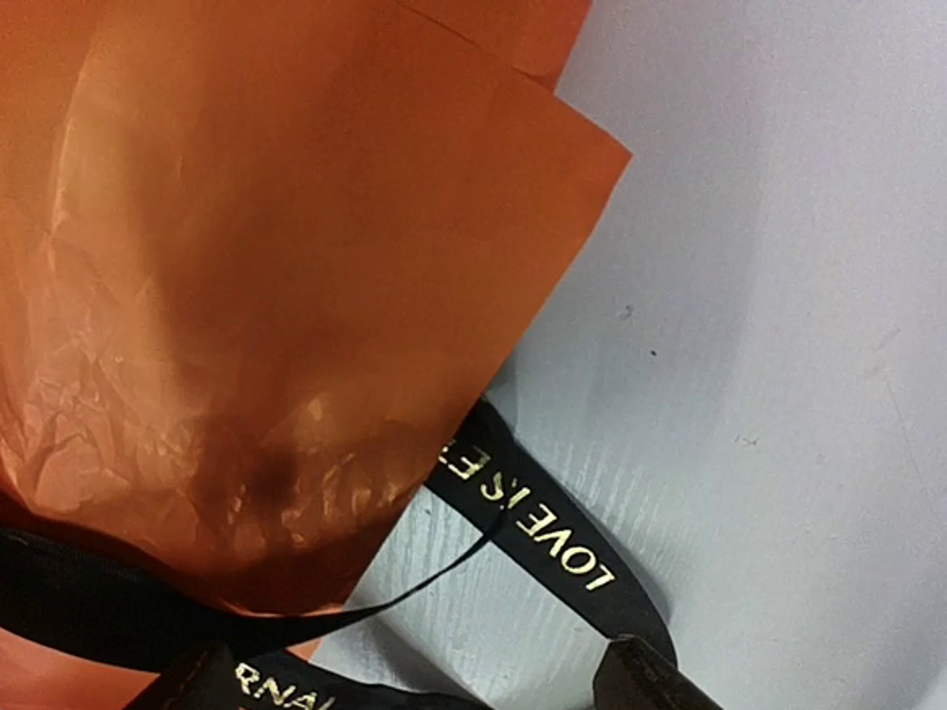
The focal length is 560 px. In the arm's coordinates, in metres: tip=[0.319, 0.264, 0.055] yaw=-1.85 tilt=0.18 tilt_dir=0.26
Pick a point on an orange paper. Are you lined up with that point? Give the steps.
Orange paper: at (234, 244)
Where the gripper would land: (443, 512)
Gap right in the image ~ -0.035 m
Gap up in the image ~ 0.073 m
Image right, in the arm's axes = (cos(yaw), sin(yaw)) = (cos(-1.85), sin(-1.85)) = (-0.276, -0.961)
Image up, in the arm's axes = (-sin(yaw), cos(yaw)) = (0.961, -0.276)
Move = gap right * image right + gap up * image up = -0.035 * (-0.276, -0.961) + 0.073 * (0.961, -0.276) = (0.080, 0.013) m
Target = tip + move = (0.319, 0.264) + (0.080, 0.013) = (0.399, 0.277) m
Distance to move = sqrt(0.080**2 + 0.013**2) = 0.081 m
Lined up (within 0.02 m)? 0.081 >= 0.02, so no
